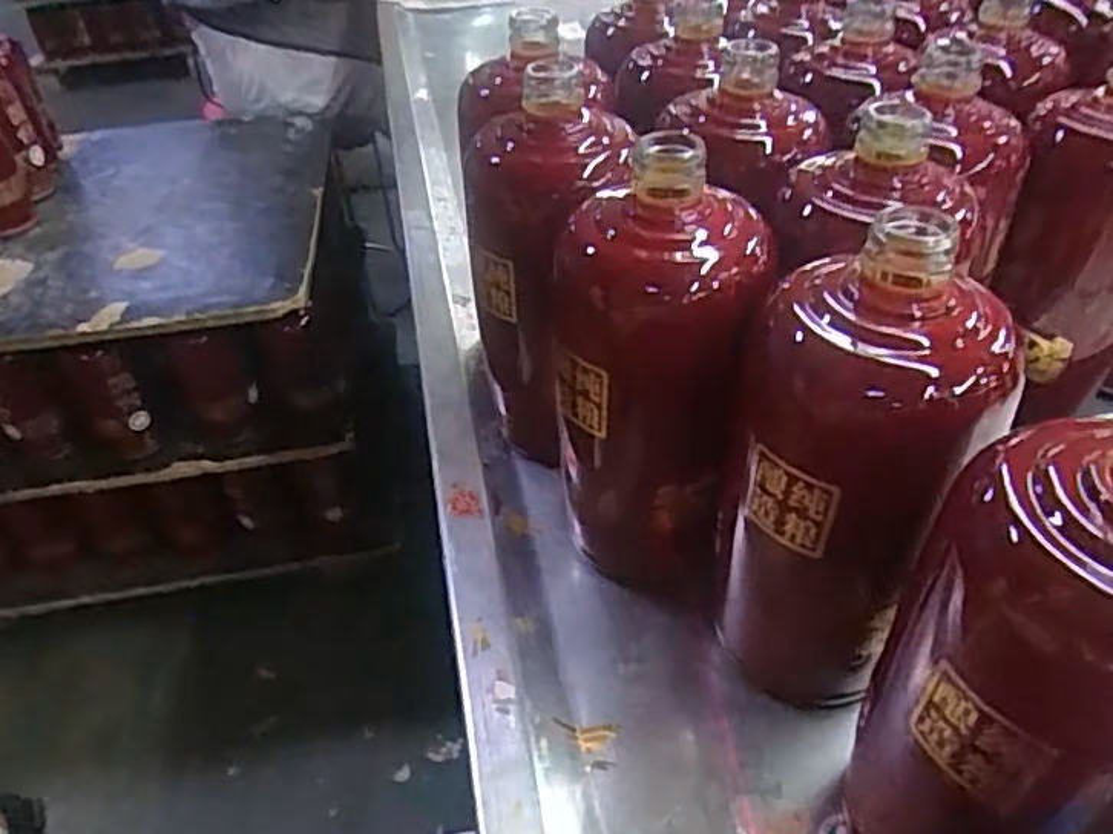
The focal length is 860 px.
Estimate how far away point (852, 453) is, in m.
0.267
